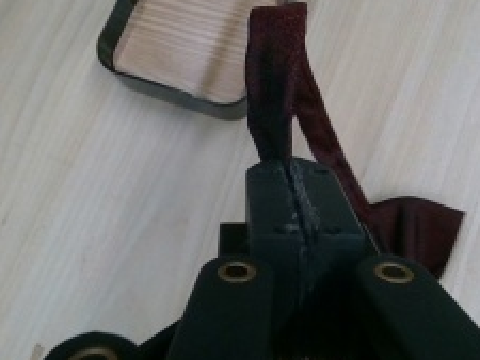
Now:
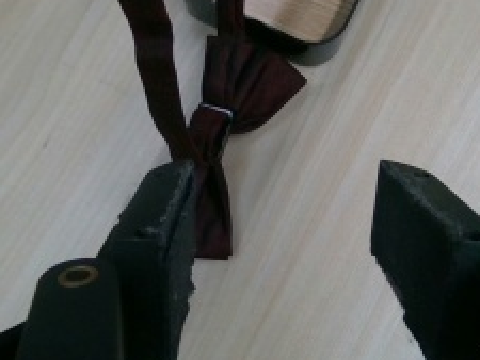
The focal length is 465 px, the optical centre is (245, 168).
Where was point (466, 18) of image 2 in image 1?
[370, 58]
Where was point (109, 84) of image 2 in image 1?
[57, 158]
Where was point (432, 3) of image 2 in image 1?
[338, 48]
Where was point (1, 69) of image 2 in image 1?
out of view
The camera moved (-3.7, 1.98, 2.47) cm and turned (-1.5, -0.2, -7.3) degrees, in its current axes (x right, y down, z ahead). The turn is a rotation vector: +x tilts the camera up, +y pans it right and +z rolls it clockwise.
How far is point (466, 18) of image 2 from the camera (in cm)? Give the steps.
Match in image 1: (370, 58)
Lens distortion: small
With the camera's turn undone = (370, 58) rotated by (1.5, 0.2, 7.3) degrees = (386, 62)
Shift in x = 386 - 466 = -80 px
Pixels from centre = 386 - 245 = 141 px
Depth = (focal length · move right - pixels from centre · move ahead) / shift = (465 · (-3.7) - 141 · 2.47) / (-80) = (-1720.5 - 348.27) / (-80) = -2068.77 / (-80) = 25.9 cm
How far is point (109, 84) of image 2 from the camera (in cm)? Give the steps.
Match in image 1: (57, 158)
Lens distortion: small
With the camera's turn undone = (57, 158) rotated by (1.5, 0.2, 7.3) degrees = (62, 122)
Shift in x = 62 - 109 = -47 px
Pixels from centre = 62 - 245 = -183 px
Depth = (focal length · move right - pixels from centre · move ahead) / shift = (465 · (-3.7) - (-183) · 2.47) / (-47) = (-1720.5 - (-452.01)) / (-47) = -1268.49 / (-47) = 27.0 cm
